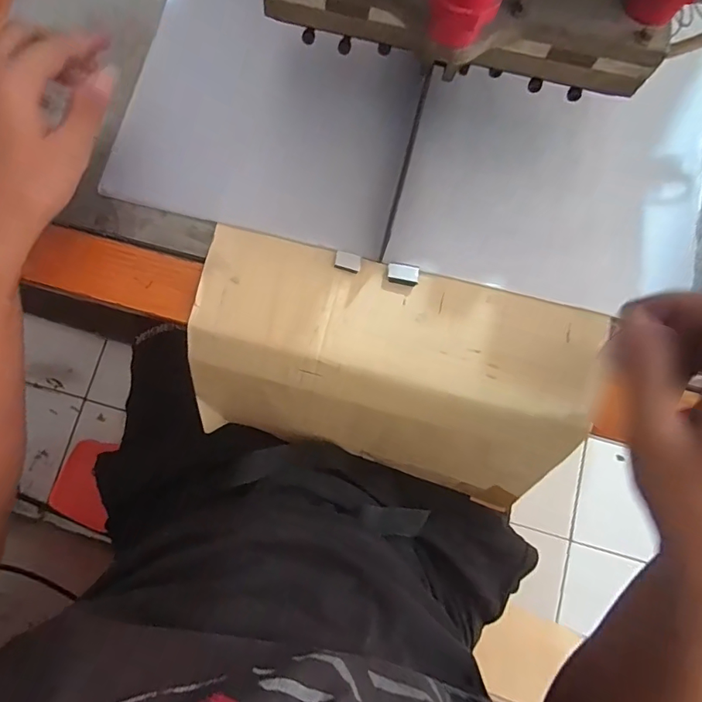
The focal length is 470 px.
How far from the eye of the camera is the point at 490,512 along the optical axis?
0.46m

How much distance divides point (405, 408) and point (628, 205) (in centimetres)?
23.9

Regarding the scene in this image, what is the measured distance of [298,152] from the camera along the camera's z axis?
400mm

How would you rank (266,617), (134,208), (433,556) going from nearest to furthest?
1. (266,617)
2. (134,208)
3. (433,556)

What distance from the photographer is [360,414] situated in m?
0.39

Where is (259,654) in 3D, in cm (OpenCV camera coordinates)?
(-5.1, 16.6, 25.5)

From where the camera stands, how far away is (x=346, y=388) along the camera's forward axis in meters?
0.36

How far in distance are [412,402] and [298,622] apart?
16.9 cm

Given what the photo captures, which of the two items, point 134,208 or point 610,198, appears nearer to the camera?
point 134,208

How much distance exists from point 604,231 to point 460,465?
0.22m

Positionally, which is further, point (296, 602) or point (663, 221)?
point (663, 221)

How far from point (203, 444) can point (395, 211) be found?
287 mm

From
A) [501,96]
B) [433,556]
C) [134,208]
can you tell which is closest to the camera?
[134,208]

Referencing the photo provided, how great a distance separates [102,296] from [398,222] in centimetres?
23.7

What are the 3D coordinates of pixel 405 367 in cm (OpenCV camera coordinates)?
(3.9, 1.2, 35.1)

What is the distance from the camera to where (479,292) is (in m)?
0.36

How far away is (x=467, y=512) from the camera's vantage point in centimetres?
45.5

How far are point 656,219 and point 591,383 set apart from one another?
14.8 centimetres

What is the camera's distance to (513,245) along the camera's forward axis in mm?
371

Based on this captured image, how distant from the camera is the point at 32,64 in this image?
0.27 m

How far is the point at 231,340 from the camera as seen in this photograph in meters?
0.35

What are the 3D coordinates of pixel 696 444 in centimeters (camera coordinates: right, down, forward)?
(17.0, 4.6, 25.4)

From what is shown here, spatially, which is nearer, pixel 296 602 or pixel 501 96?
pixel 296 602
